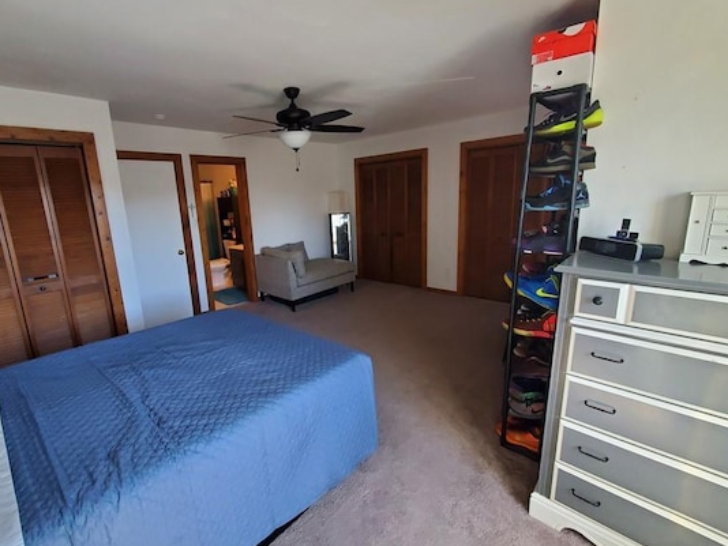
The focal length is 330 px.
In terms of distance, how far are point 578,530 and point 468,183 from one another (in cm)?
374

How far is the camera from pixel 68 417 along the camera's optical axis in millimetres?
1264

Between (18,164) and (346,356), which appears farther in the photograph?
(18,164)

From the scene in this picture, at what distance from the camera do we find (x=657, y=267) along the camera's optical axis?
1329mm

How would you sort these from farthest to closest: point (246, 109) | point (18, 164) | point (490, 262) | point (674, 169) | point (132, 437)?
1. point (490, 262)
2. point (246, 109)
3. point (18, 164)
4. point (674, 169)
5. point (132, 437)

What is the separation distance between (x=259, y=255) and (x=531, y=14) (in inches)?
150

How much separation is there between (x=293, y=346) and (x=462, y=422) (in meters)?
1.21

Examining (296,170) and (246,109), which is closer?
(246,109)

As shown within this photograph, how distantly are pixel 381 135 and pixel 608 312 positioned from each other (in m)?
4.38

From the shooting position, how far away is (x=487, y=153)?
13.9 feet

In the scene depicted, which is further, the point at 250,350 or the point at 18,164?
the point at 18,164

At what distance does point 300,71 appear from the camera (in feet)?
7.39

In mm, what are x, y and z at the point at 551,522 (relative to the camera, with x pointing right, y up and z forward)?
(792, -1069, 1575)

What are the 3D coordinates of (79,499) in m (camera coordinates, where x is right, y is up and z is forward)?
(-0.84, -0.66, 0.94)

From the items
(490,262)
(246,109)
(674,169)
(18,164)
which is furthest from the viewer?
(490,262)

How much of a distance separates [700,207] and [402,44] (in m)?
1.67

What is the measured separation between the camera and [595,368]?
136 centimetres

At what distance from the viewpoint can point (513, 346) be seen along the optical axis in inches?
73.3

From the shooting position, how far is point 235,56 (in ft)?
6.33

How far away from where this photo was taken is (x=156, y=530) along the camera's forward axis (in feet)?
3.46

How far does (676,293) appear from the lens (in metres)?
1.16

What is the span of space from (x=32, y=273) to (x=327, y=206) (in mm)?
3969

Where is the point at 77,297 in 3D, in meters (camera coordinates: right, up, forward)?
(-2.47, -0.21, 2.62)
